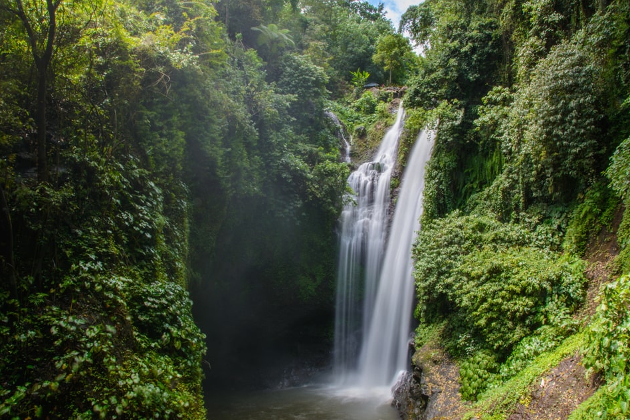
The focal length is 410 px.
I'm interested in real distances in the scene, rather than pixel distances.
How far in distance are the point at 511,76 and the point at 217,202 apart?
9.36m

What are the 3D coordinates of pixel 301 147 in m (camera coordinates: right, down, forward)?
(-0.49, -2.24, 14.59)

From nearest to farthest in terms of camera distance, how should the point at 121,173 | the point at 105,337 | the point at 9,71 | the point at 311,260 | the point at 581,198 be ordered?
the point at 105,337
the point at 9,71
the point at 121,173
the point at 581,198
the point at 311,260

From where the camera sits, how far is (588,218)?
813cm

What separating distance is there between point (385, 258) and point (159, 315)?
10.4 meters

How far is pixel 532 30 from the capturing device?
10.4m

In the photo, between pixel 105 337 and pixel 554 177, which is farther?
pixel 554 177

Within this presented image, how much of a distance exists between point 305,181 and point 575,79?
7.99 metres

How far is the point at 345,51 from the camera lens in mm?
28813

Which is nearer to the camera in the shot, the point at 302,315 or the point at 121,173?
the point at 121,173

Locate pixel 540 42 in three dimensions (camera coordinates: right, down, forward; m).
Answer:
(5.56, -4.12, 10.03)

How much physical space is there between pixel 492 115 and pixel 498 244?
156 inches

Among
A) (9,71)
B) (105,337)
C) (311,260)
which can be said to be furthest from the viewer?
(311,260)

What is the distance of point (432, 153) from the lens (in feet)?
47.7

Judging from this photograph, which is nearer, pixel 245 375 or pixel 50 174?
pixel 50 174

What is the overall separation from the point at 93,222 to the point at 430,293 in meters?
7.51

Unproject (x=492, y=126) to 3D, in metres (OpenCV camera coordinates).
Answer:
(5.03, -2.37, 11.58)

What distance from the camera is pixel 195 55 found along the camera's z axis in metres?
9.65

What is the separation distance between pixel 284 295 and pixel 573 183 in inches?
378

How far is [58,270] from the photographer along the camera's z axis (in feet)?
15.9

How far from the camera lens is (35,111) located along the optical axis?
5611 mm

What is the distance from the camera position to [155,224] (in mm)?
7000

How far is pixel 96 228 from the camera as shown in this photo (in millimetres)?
5654
